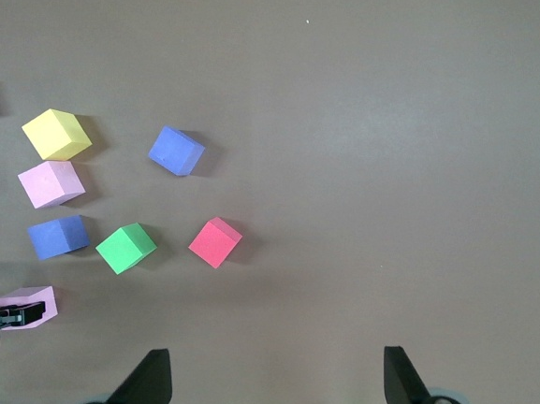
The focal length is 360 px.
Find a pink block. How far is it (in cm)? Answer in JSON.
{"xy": [215, 241], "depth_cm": 61.4}
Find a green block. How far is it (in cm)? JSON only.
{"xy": [129, 244], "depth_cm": 61.9}
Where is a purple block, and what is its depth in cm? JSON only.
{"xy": [25, 295], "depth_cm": 65.0}
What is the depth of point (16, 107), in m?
0.653
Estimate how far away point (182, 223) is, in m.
0.674
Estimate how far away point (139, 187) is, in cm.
66.7
